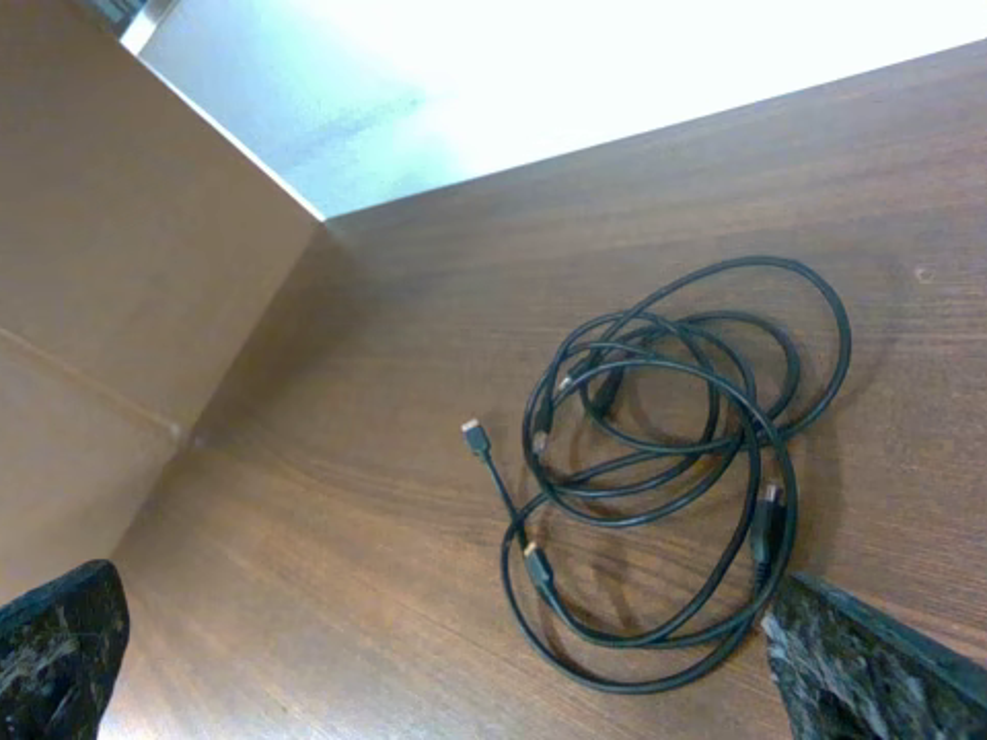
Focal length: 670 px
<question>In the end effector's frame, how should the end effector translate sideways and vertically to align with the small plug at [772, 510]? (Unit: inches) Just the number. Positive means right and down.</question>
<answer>(+6.5, +5.5)</answer>
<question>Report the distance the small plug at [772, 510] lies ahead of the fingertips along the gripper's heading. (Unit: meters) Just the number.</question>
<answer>0.212</answer>
